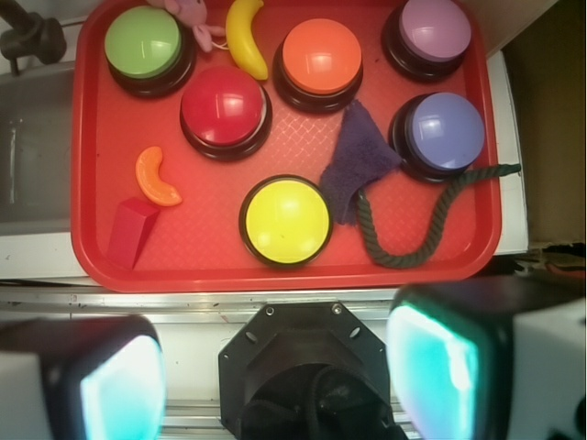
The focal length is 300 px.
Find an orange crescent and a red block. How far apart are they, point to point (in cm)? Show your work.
Orange crescent: at (158, 177), depth ~ 28.1 cm
Red block: at (132, 231), depth ~ 27.2 cm
Offset across the image ~ 5.4 cm
Depth offset = 28.1 - 27.2 = 0.9 cm
Total distance = sqrt(offset across the image**2 + depth offset**2) = sqrt(5.4**2 + 0.9**2) = 5.5 cm
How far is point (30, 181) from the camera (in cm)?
29.2
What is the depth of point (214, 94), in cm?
25.9
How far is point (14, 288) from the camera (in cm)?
28.5
